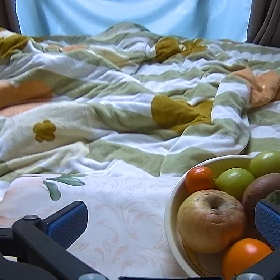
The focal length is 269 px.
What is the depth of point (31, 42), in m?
0.810
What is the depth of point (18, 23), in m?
1.153
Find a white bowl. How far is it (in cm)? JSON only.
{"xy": [171, 217], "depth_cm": 28.2}
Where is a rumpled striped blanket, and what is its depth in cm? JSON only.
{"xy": [99, 107], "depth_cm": 70.3}
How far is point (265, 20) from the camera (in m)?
1.185
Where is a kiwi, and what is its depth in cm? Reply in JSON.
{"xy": [266, 188], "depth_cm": 25.1}
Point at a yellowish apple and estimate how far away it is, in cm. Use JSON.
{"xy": [210, 226], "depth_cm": 23.8}
